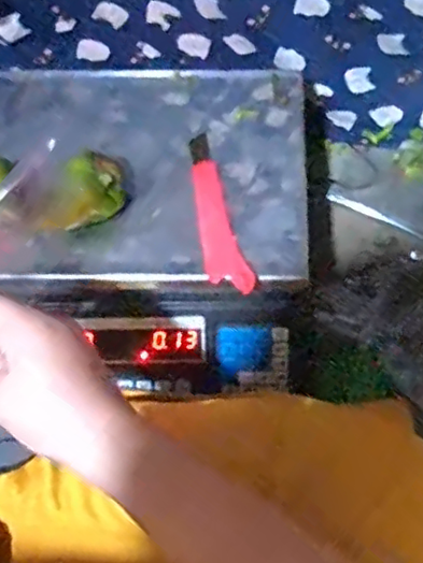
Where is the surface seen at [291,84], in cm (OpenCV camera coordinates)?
(7.7, -19.1, 61.4)

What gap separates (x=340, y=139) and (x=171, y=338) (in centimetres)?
34.6

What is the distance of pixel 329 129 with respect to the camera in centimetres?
74.2

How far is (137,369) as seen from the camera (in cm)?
55.9

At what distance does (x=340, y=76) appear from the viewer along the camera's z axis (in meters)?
0.683

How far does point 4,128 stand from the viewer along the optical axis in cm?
62.9

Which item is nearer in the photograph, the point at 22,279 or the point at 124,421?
the point at 124,421

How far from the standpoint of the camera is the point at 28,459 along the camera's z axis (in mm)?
492

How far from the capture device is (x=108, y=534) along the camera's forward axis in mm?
443

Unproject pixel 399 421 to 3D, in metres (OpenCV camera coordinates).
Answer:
(0.153, 0.114, 0.511)

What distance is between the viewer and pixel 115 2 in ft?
2.106

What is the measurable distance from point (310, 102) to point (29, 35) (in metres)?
0.302

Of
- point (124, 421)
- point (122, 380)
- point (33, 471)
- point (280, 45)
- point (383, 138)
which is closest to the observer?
point (124, 421)

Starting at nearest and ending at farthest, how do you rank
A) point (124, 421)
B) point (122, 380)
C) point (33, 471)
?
point (124, 421)
point (33, 471)
point (122, 380)

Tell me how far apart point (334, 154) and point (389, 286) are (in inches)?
7.46

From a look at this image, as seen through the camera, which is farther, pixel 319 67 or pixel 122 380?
pixel 319 67

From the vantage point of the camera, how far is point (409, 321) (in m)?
0.599

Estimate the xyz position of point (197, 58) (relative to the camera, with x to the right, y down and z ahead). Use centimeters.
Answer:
(-1.4, -23.7, 68.3)

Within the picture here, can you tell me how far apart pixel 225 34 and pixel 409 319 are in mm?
343

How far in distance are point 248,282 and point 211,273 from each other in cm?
2.9

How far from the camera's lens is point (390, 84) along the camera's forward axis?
691 millimetres
